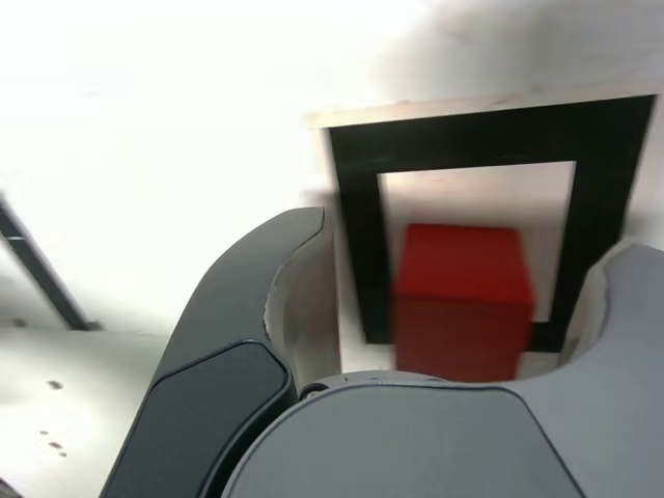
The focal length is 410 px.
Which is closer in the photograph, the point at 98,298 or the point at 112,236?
the point at 112,236

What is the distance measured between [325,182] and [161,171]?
70 millimetres

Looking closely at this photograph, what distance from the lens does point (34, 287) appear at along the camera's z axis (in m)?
0.236

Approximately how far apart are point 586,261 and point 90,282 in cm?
23.6

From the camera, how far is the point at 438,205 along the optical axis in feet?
0.481

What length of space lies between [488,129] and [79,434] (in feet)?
1.301

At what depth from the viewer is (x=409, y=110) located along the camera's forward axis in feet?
0.427

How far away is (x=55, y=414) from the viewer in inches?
13.17

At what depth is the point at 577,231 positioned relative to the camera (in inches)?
5.51

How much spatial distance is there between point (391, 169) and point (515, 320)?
0.064 meters

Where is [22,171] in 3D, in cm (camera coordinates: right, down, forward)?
(-14.1, -3.6, 18.5)

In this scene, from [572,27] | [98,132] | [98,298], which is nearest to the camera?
[572,27]

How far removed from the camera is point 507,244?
13.7 centimetres

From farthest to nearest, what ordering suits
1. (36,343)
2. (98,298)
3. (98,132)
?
(36,343), (98,298), (98,132)

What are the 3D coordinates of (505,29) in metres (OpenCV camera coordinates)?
(0.049, -0.061, 0.111)

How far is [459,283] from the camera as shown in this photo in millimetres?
121

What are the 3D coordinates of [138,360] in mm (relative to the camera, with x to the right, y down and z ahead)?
(-120, 70, 254)

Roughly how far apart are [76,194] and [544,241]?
0.654ft

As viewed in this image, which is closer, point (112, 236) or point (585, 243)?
point (585, 243)

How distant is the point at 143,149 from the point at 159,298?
0.085m

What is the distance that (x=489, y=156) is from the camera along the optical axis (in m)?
0.132

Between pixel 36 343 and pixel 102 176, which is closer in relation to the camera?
pixel 102 176

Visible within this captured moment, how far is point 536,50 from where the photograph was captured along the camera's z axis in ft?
0.369
